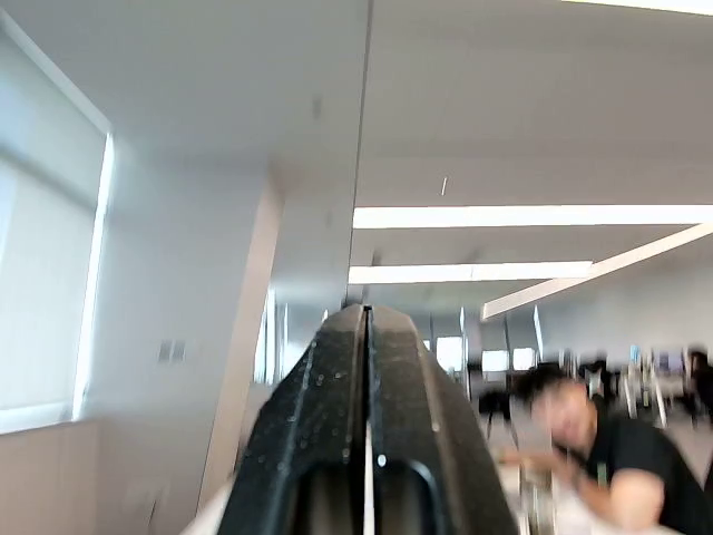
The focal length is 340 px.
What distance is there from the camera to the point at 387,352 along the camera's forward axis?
0.065 metres

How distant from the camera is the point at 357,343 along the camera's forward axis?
0.070 m

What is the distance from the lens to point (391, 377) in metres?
0.061

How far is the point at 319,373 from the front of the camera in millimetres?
63
